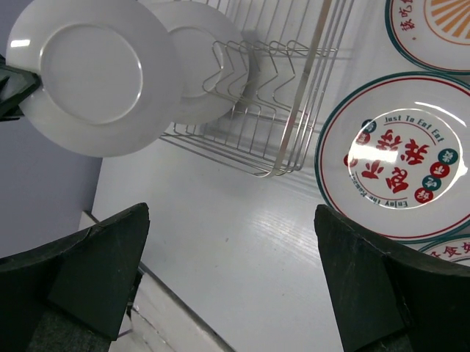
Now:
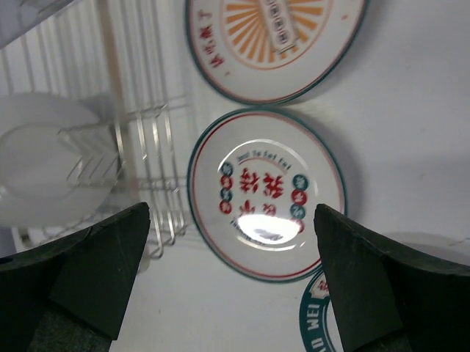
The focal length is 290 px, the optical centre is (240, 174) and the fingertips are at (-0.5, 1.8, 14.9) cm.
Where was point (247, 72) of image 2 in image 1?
[437, 42]
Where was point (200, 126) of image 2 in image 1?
[355, 81]
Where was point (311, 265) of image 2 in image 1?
[429, 233]
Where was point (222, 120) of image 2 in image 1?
[391, 77]
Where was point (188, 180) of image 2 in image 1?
[325, 126]
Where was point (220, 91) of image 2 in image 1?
[401, 51]
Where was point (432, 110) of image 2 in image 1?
out of view
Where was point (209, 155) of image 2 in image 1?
[357, 108]
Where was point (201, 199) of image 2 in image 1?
[329, 146]
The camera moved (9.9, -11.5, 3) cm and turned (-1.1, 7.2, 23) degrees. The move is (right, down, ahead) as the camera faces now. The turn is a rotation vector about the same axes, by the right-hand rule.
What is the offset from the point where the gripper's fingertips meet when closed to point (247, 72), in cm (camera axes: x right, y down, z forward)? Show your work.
Same point in image 1: (437, 42)
Lens distortion: small
Corrected for the turn = (437, 42) rotated by (1.1, -7.2, -23) degrees = (327, -13)
Parallax in y = -13 − 72 = -85 px
Pixels from centre = -13 − 174 = -187 px
Depth = (focal length × move down − pixels from centre × move ahead) ÷ parallax = (290 × (-11.5) − (-187) × 3) ÷ (-85) = (-3335 − (-561)) ÷ (-85) = -2774 ÷ (-85) = 32.6 cm
Right of the camera = (x − centre x) × depth ÷ focal length = (247 − 240) × 32.6 ÷ 290 = 0.8 cm
Down from the camera = (y − centre y) × depth ÷ focal length = (72 − 174) × 32.6 ÷ 290 = -11.5 cm
From the fingertips = (right, down, depth) − fingertips = (0.8, -11.5, 32.6) − (-0.5, 1.8, 14.9) = (1.3, -13.3, 17.7) cm
Would closing now pinch that exact spot? no
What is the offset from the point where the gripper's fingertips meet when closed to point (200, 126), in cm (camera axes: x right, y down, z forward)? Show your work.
Same point in image 1: (355, 81)
Lens distortion: small
Corrected for the turn = (355, 81) rotated by (1.1, -7.2, -23) degrees = (272, 48)
Parallax in y = 48 − 126 = -78 px
Pixels from centre = 48 − 174 = -126 px
Depth = (focal length × move down − pixels from centre × move ahead) ÷ parallax = (290 × (-11.5) − (-126) × 3) ÷ (-78) = (-3335 − (-378)) ÷ (-78) = -2957 ÷ (-78) = 37.9 cm
Right of the camera = (x − centre x) × depth ÷ focal length = (200 − 240) × 37.9 ÷ 290 = -5.2 cm
Down from the camera = (y − centre y) × depth ÷ focal length = (126 − 174) × 37.9 ÷ 290 = -6.3 cm
From the fingertips = (right, down, depth) − fingertips = (-5.2, -6.3, 37.9) − (-0.5, 1.8, 14.9) = (-4.7, -8.1, 23.0) cm
Would closing now pinch that exact spot? no
